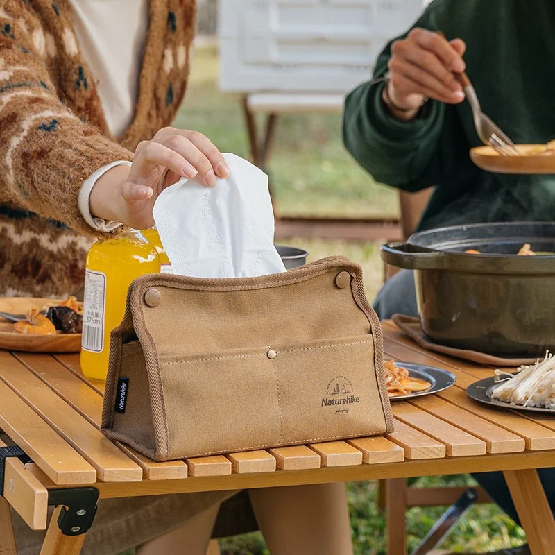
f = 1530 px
- the orange juice bottle at pixel <110, 294> camera distance (m): 1.46
- the tissue storage box at pixel <245, 363> range from camera (m): 1.27
- estimated 3D distance, the plate of food at pixel <415, 379> to the metal fork at pixel <483, 121> (m): 0.66
- the metal fork at pixel <483, 121> observed depth (m): 2.03
- the plate of food at pixel <415, 379> distance from lens (m): 1.46
- the point at <475, 297> depth value (m): 1.55
